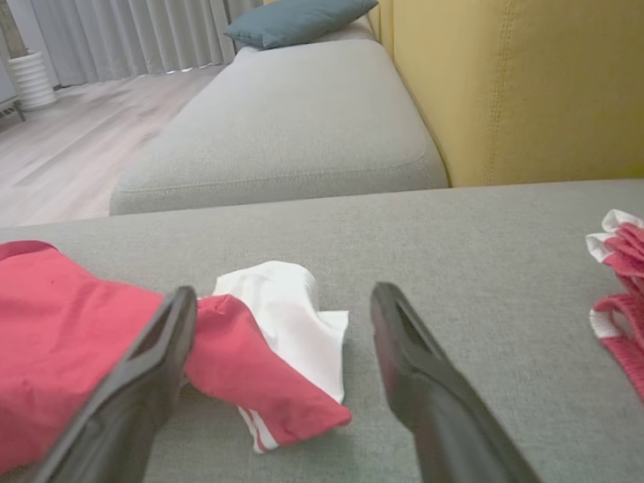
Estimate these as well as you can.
What margin of depth does the point at (185, 23) have over the point at (384, 316)? (Unit: centimetres)

344 centimeters

Quick one: depth of the point at (547, 155)? (Unit: centimetres)

57 centimeters

depth of the point at (81, 73)
(Unit: centimetres)

376 centimeters

